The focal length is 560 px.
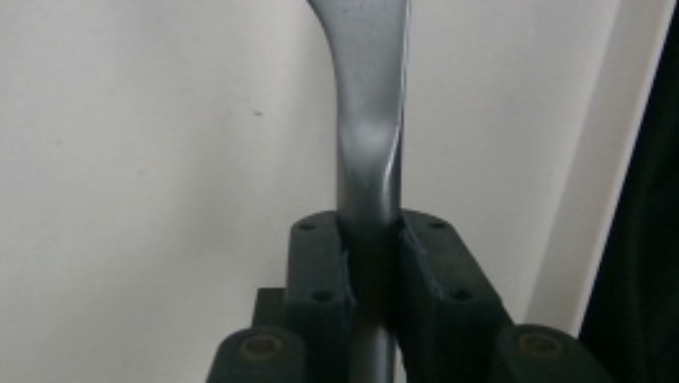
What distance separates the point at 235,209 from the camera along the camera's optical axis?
13.6 centimetres

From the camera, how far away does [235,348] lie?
6.8 cm

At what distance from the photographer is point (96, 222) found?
0.416 feet

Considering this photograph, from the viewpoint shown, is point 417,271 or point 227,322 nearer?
point 417,271

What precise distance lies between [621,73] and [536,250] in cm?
5.5

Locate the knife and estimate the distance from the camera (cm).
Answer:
(361, 65), 9.2 cm

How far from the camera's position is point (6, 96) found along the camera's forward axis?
123mm

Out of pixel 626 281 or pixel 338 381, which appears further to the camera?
pixel 626 281

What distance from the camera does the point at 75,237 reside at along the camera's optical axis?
0.411 feet

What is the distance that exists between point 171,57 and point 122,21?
0.53 inches

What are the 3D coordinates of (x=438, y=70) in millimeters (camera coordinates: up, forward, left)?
(32, 152, -26)

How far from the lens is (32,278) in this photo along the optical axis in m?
0.12

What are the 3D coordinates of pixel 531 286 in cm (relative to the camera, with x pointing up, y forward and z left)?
(-2.7, 15.8, -5.4)

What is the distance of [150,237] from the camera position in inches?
5.12

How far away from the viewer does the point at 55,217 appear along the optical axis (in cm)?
12.4

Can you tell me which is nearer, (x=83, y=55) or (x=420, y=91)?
(x=83, y=55)

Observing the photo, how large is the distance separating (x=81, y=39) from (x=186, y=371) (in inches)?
3.20

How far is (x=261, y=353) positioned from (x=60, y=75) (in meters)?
0.09
